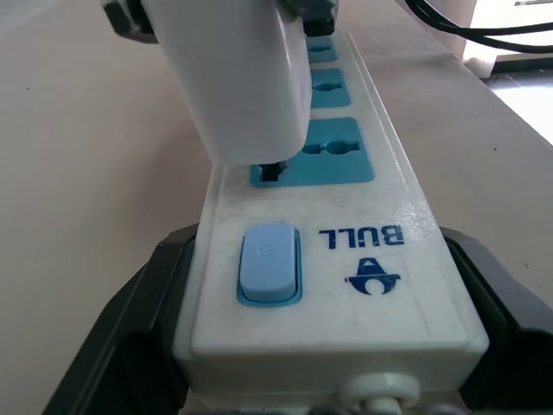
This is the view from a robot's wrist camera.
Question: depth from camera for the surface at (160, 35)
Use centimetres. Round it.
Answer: About 6 centimetres.

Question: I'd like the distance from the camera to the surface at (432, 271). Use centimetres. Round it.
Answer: About 6 centimetres.

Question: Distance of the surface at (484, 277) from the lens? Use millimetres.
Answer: About 65 millimetres.

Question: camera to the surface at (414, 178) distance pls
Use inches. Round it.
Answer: About 3 inches.

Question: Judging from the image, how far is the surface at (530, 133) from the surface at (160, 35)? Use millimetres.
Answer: About 163 millimetres.

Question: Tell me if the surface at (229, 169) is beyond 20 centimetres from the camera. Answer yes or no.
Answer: No.

